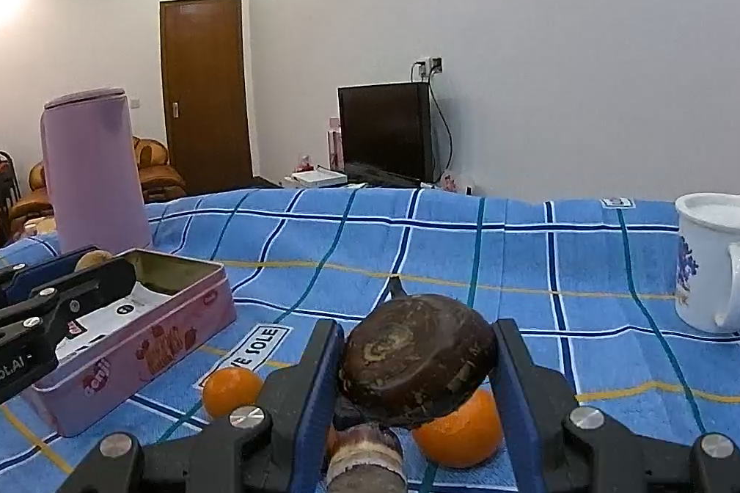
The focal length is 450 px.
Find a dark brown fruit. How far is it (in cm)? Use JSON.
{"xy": [416, 356], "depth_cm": 10.2}
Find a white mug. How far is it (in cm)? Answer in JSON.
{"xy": [727, 234], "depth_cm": 27.3}
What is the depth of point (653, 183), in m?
1.253
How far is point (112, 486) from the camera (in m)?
0.052
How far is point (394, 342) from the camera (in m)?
0.107
